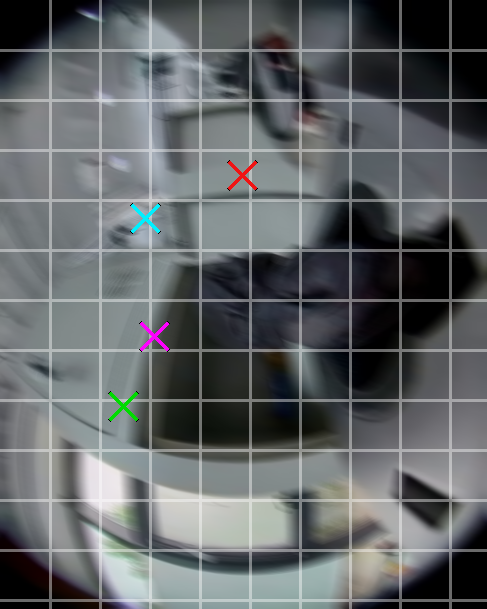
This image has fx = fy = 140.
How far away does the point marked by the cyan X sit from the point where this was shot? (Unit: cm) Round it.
44 centimetres

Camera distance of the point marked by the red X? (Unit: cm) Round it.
16 centimetres

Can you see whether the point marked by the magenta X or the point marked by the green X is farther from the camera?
The point marked by the magenta X

